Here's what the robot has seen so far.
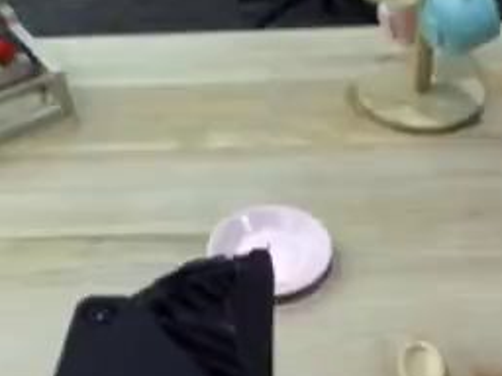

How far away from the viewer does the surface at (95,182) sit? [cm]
52.2
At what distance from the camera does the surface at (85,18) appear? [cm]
252.3
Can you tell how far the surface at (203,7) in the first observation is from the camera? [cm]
256.0
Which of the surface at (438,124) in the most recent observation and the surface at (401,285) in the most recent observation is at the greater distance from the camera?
surface at (438,124) in the most recent observation
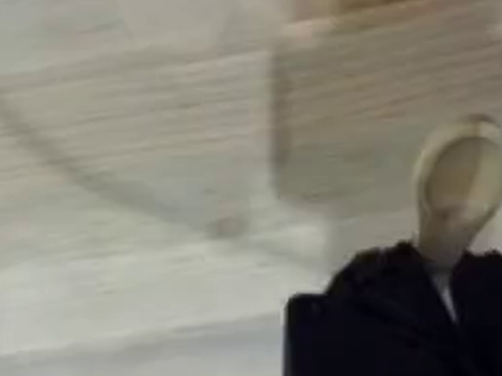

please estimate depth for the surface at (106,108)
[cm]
30.2
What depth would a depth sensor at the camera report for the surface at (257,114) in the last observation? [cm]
30.2
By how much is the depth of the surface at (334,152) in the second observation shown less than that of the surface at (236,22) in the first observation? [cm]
215.1
